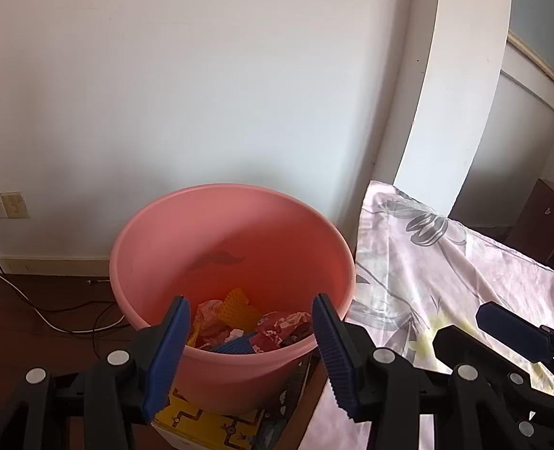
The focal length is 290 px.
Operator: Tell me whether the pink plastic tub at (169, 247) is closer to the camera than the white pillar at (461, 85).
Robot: yep
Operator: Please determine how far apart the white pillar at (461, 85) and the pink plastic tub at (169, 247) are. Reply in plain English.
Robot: Best guess: 71.8 cm.
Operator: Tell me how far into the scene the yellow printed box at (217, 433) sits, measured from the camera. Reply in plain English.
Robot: Roughly 31.4 cm.
